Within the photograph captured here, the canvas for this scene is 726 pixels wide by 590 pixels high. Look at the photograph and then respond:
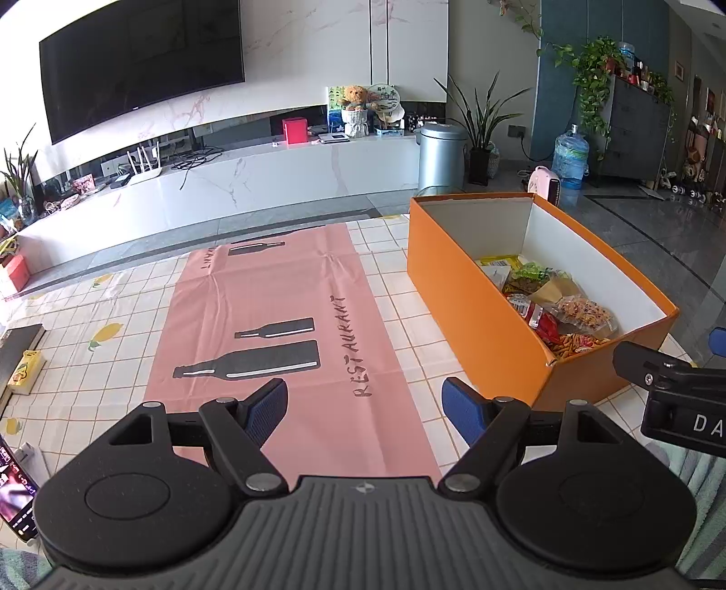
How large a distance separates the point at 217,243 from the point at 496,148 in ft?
5.91

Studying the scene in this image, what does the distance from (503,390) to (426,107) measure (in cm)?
201.2

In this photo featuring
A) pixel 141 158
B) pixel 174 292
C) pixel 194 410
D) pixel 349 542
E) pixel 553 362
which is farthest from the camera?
pixel 141 158

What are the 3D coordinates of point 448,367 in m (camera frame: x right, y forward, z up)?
(0.091, 0.353, -0.069)

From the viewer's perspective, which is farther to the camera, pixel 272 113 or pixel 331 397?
pixel 272 113

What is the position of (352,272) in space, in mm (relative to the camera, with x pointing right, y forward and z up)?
(-17, 492, 47)

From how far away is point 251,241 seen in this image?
22.51 inches

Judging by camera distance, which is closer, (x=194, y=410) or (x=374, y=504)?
(x=374, y=504)

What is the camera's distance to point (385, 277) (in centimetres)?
48.2

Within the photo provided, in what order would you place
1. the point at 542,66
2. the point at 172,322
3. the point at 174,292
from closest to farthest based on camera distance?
1. the point at 172,322
2. the point at 174,292
3. the point at 542,66

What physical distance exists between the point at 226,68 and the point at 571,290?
69.37 inches

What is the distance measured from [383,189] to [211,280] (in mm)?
1502

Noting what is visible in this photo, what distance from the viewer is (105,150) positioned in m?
1.37

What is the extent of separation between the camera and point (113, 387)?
322mm

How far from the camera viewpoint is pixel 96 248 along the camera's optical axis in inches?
57.46

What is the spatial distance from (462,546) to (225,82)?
1.88 m

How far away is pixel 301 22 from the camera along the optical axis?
130.0cm

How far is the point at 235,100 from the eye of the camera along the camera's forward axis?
4.899 ft

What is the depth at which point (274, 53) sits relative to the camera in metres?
1.38

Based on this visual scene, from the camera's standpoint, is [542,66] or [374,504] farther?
[542,66]

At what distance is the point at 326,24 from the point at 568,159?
1.82 m

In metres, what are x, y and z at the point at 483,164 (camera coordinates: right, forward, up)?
(0.751, 1.906, 0.874)

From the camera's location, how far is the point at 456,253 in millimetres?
323
